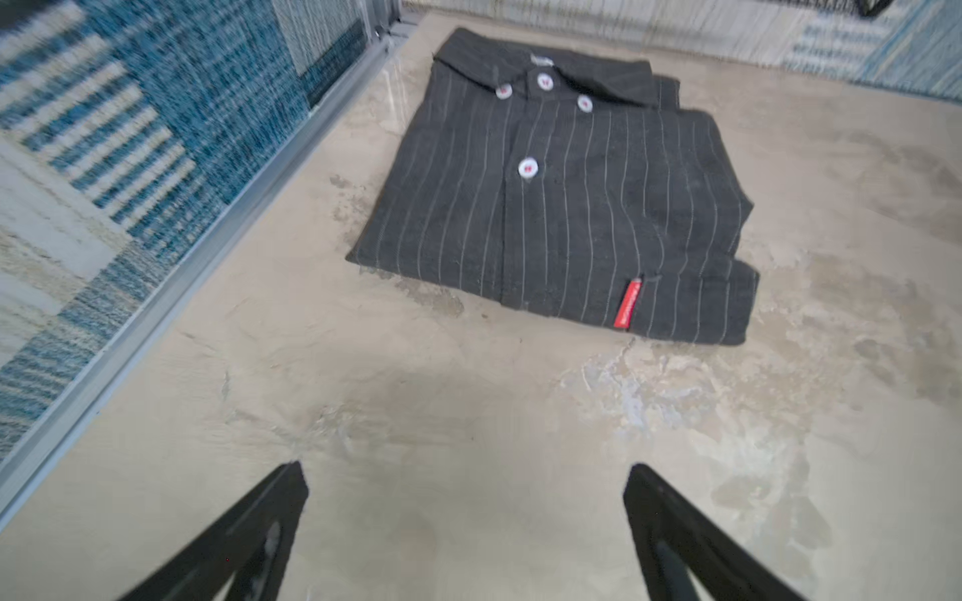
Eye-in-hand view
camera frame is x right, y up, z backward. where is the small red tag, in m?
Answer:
(0.086, -0.015, -0.181)
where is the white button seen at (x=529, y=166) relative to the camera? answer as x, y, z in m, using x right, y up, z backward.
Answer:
(0.041, 0.071, -0.205)
